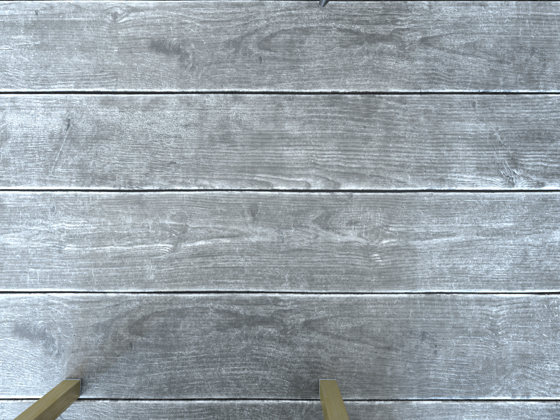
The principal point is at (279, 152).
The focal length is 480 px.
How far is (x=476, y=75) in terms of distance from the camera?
860mm

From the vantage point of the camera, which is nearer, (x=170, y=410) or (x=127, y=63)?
(x=170, y=410)

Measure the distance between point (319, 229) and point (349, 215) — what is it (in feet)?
0.19

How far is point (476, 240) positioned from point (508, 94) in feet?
0.87

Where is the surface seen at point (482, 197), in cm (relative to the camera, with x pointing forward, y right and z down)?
(84, 35, 8)

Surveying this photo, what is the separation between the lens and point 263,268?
82cm

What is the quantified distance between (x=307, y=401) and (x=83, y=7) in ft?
2.59

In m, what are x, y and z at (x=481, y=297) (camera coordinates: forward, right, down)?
(0.82, 0.34, 0.25)

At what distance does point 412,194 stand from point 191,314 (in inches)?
16.9

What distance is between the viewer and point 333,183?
837 mm

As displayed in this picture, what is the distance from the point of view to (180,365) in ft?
2.64

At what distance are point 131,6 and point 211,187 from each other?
1.19 feet

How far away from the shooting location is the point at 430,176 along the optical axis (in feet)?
2.76

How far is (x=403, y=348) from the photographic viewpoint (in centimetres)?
81

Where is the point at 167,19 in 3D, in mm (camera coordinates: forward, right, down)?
(874, -205, -241)

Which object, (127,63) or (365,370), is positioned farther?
(127,63)

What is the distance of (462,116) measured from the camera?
0.85 metres

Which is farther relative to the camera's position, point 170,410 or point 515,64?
point 515,64

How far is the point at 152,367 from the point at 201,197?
0.29 m

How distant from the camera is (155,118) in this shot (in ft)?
2.80

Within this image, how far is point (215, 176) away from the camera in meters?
0.84
